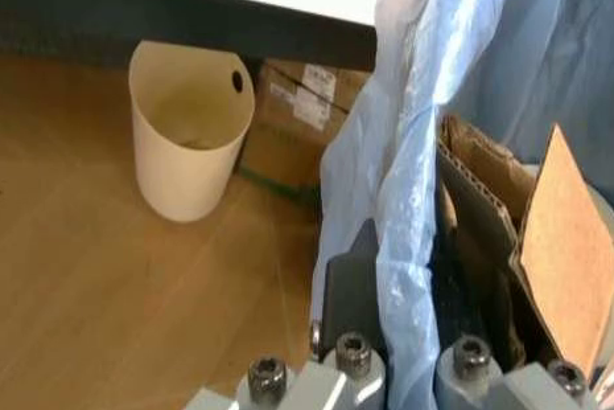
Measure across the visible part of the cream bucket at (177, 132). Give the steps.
True span ~ 21.3 cm
Opposite edges: (132, 132), (246, 132)
Apparent span = 246 - 132 = 114 px
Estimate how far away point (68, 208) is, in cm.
85.8
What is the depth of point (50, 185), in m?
0.86
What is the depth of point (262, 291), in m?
0.98
